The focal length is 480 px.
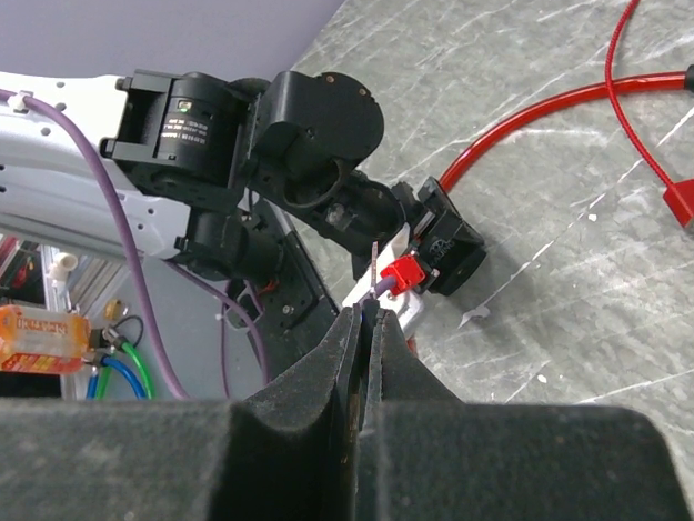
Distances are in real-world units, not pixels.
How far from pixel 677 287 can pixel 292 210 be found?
293 millimetres

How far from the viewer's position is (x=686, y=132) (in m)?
0.361

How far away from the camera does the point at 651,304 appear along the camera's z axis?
1.137 feet

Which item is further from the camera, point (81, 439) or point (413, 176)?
point (413, 176)

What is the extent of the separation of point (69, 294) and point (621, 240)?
1040 millimetres

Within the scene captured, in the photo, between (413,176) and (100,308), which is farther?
(100,308)

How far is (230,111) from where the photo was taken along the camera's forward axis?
0.314 metres

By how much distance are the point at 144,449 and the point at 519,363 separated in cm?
40.9

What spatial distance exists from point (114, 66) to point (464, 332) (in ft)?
1.928

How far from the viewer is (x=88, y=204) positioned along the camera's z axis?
454mm

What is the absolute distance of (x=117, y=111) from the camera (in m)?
0.313

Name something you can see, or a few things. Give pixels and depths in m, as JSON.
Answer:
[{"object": "thin metal key", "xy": [373, 277], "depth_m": 0.306}]

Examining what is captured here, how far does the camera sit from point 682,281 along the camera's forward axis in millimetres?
337

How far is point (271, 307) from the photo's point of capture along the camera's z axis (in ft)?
2.008

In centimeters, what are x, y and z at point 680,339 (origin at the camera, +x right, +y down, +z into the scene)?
(24.2, 5.8, 32.9)

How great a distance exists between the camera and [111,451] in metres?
0.033

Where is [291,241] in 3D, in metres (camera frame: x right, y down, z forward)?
(-0.069, -0.024, 0.624)

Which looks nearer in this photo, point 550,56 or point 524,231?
point 524,231
